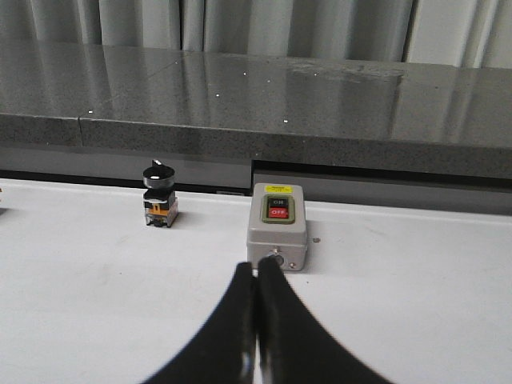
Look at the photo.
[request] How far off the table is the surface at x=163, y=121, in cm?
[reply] 9.4 cm
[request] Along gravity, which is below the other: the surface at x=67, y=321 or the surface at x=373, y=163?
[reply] The surface at x=67, y=321
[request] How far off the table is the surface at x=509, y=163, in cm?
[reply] 7.9 cm
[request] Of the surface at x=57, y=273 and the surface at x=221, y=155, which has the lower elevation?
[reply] The surface at x=57, y=273
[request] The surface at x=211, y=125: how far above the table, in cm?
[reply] 9.4 cm
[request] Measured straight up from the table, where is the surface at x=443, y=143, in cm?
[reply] 9.5 cm
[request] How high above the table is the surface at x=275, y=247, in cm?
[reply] 3.2 cm
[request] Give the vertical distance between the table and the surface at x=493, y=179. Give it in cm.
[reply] 4.9 cm
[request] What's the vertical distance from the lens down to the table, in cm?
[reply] 25.9 cm
